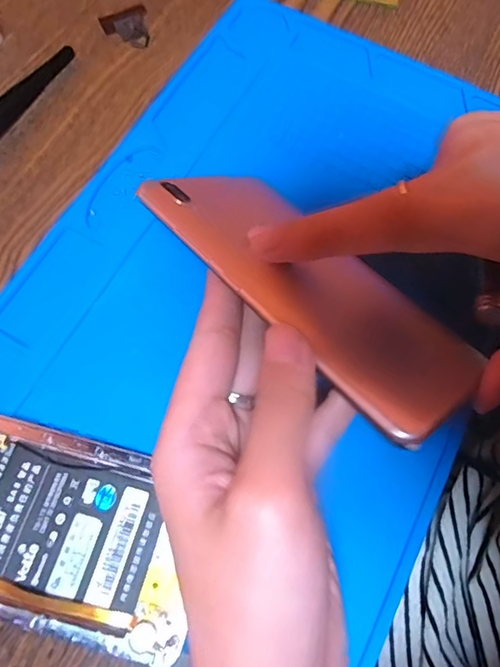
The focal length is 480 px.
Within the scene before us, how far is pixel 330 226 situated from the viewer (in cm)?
14.0

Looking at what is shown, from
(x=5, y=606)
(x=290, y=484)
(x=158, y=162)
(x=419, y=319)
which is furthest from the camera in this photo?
(x=158, y=162)

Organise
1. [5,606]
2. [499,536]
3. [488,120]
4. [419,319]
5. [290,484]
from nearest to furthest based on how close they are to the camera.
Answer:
[290,484] < [488,120] < [419,319] < [5,606] < [499,536]

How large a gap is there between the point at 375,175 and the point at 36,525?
0.759ft

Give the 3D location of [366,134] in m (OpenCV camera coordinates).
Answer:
(0.070, -0.118, 0.264)

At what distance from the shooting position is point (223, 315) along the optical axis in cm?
17.6

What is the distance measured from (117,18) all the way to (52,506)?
0.28 meters

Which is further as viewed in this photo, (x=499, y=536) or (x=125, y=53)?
(x=499, y=536)

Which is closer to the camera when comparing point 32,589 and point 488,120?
point 488,120

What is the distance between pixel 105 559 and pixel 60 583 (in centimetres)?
1.8

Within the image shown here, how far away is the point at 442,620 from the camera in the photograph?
41.5 cm

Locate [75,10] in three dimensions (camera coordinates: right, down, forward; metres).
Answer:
(-0.109, -0.207, 0.302)

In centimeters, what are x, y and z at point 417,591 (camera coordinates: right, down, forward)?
(15.3, 22.7, 43.6)

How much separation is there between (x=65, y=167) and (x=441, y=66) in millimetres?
232

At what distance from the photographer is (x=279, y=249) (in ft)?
0.47

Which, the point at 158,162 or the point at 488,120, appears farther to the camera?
the point at 158,162

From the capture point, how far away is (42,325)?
251 mm

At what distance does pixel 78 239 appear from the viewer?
0.26m

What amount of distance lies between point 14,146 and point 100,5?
112 mm

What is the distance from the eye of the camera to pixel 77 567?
217mm

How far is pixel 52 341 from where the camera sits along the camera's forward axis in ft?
0.82

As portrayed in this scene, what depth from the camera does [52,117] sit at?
0.935 ft

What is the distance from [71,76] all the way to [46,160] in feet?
0.20
